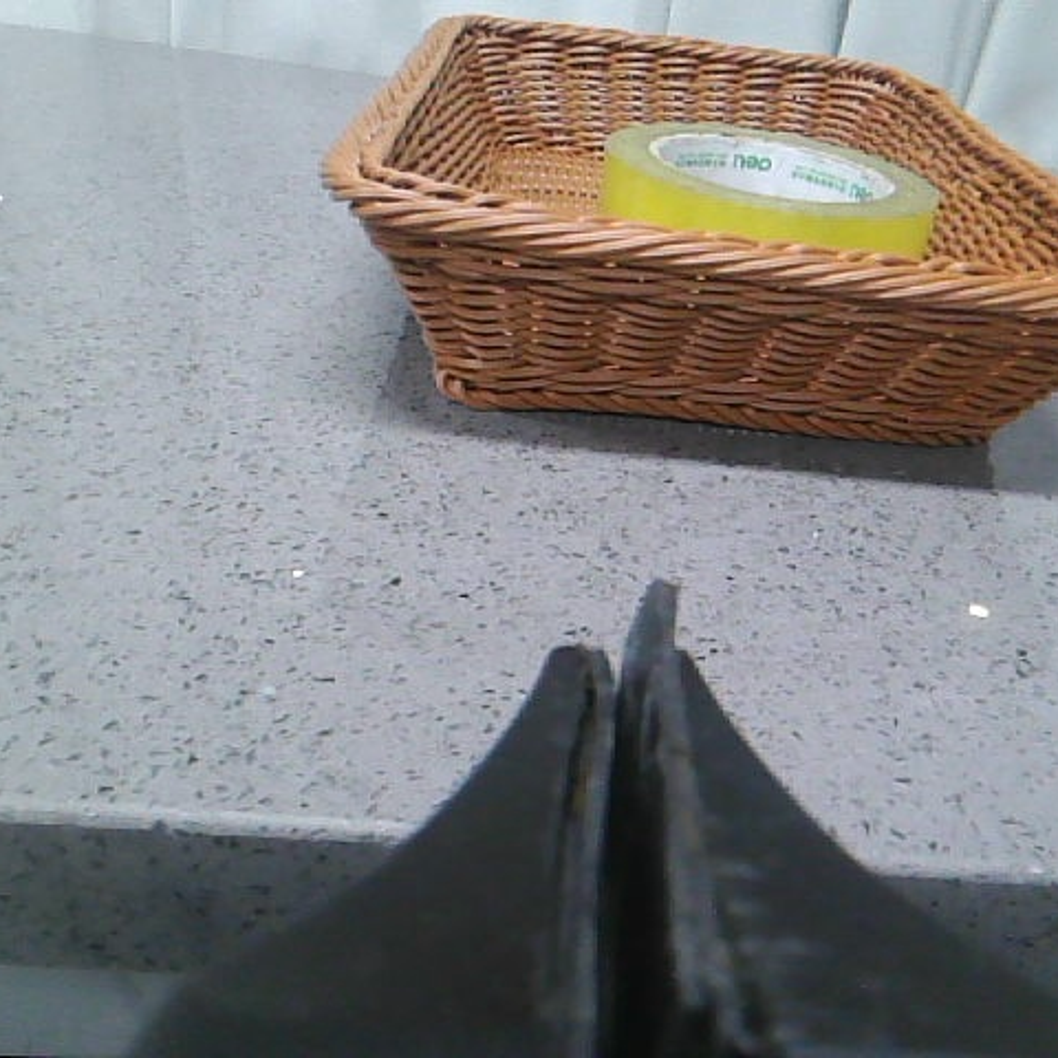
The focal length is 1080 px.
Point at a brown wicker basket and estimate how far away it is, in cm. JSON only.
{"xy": [547, 303], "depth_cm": 28.1}
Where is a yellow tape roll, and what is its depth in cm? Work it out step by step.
Position in the image: (783, 203)
Edge pixels: (606, 162), (935, 210)
Span in pixels = √((935 − 606)² + (210 − 162)²) = 332 px
Physical span ≈ 10.3 cm
Distance from the camera = focal length × physical span / span in pixels = 1080 × 10.3 / 332 = 33.5 cm
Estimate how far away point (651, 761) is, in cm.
9.5
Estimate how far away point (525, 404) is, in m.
0.32
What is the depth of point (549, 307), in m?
0.28
